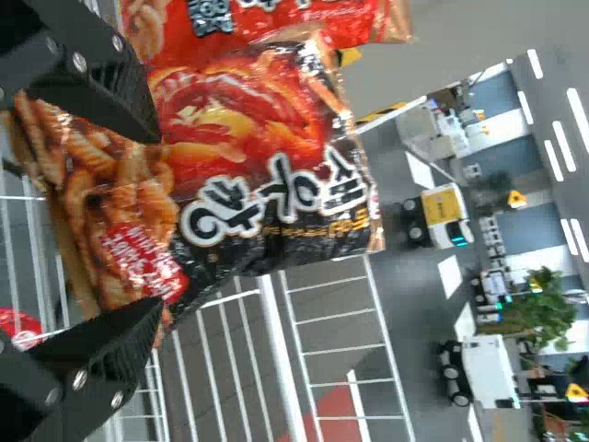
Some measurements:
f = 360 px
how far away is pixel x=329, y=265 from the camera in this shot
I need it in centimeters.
Roughly 83.0 centimeters
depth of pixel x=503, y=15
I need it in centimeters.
Roughly 141.1 centimeters
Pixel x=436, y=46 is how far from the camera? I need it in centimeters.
Roughly 152.6 centimeters
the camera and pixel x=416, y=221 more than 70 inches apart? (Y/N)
Y
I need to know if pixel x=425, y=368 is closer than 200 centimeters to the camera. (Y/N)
N
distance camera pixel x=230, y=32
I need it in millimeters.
Roughly 261 millimeters
